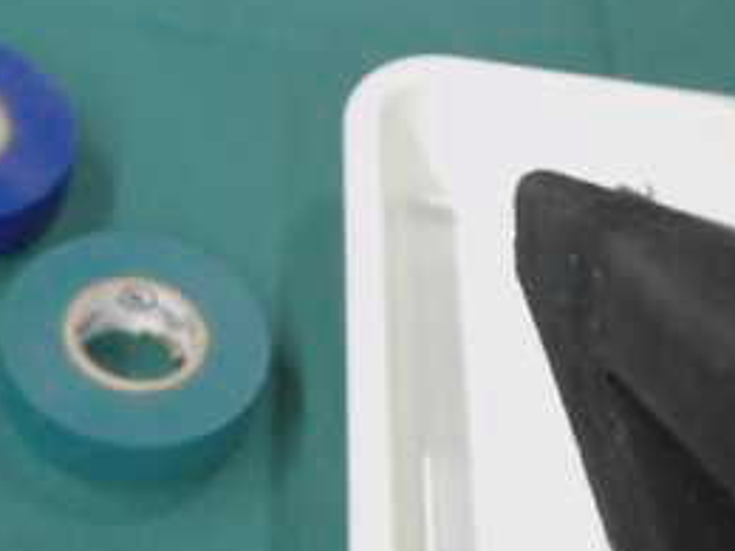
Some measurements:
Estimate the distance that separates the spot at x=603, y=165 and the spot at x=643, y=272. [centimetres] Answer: That's roughly 41.2 centimeters.
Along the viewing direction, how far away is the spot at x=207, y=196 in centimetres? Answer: Somewhere near 52.0 centimeters.
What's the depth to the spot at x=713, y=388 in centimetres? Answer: That's 11.1 centimeters.
